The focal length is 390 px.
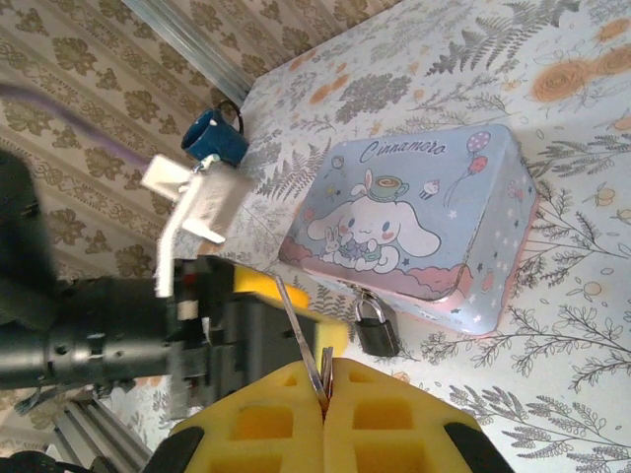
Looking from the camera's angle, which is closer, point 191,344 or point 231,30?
point 191,344

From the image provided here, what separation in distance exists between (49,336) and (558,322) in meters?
0.287

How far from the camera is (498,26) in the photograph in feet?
1.367

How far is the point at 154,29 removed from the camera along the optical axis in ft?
2.576

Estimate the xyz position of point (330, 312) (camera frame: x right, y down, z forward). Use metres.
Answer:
(0.012, 0.074, 0.371)

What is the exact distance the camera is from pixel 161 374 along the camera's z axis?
207 millimetres

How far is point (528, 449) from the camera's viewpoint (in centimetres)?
21.8

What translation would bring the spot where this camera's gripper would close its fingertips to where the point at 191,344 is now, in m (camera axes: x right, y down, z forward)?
(-0.064, 0.018, 0.097)

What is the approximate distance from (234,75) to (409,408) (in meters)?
0.933

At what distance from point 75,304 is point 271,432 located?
6.59 inches

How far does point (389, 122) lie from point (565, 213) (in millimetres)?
240

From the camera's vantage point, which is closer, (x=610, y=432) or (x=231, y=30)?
(x=610, y=432)

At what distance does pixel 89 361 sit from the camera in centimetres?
18.9

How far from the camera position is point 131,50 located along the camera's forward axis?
758 millimetres

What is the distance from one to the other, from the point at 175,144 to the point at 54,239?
0.982ft

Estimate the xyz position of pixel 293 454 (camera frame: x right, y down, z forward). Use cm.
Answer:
(-0.4, 3.3, 5.7)

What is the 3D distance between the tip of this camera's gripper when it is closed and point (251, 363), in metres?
0.100

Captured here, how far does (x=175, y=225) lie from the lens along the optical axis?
0.642 feet

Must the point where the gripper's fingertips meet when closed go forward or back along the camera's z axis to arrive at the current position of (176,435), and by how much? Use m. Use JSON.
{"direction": "back", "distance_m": 0.031}

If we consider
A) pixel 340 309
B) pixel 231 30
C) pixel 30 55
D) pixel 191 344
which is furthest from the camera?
pixel 231 30

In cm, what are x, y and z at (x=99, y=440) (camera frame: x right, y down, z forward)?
(-31.1, 29.0, 53.9)

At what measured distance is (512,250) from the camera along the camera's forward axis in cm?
26.5

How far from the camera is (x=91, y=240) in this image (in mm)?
703

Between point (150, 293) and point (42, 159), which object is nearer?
point (150, 293)

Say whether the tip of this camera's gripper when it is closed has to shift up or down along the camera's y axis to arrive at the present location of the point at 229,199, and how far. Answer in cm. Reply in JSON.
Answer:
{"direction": "up", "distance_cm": 5.5}

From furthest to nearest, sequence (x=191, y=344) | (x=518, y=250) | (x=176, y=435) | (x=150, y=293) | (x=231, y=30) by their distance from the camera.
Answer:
(x=231, y=30)
(x=518, y=250)
(x=150, y=293)
(x=191, y=344)
(x=176, y=435)

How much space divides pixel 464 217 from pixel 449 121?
19.8cm
